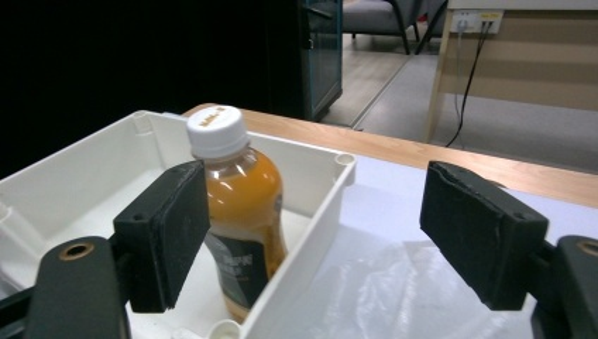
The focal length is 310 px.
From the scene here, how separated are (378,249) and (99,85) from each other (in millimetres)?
1216

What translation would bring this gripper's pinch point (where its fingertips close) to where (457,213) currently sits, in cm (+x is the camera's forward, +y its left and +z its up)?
(-2.8, -3.5, -0.6)

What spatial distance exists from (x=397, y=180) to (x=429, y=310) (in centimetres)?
16.8

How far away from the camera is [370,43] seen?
3461 mm

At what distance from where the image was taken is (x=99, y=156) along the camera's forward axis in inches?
13.96

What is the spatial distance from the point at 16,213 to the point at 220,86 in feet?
4.503

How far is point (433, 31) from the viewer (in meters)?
2.938

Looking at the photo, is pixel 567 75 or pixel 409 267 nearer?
pixel 409 267

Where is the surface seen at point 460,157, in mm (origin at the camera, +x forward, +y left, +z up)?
(427, -226, 16)

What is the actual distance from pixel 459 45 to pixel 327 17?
693 millimetres

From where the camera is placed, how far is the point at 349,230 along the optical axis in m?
0.310

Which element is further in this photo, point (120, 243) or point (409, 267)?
point (409, 267)

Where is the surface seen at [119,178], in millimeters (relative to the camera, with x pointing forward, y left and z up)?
(383, 225, -12)

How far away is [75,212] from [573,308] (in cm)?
41.6

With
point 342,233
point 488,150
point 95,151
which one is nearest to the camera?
point 342,233

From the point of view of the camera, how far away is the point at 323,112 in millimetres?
2001

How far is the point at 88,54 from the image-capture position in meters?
1.058

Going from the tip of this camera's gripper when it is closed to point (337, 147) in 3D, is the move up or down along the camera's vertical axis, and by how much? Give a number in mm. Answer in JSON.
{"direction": "up", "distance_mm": 39}

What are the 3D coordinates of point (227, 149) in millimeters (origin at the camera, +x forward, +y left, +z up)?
(156, 36, 10)

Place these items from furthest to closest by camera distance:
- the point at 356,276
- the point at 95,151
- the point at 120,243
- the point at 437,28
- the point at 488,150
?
the point at 437,28 → the point at 488,150 → the point at 95,151 → the point at 356,276 → the point at 120,243

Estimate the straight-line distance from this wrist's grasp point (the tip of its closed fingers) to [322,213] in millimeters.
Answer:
112

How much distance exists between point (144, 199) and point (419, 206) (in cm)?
30.6

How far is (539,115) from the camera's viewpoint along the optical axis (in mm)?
1854

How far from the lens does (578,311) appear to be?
5.1 cm

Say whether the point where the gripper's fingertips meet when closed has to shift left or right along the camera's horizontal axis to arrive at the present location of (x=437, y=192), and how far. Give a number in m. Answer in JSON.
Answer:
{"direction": "right", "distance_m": 0.034}

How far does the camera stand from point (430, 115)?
58.94 inches

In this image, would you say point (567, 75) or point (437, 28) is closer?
point (567, 75)
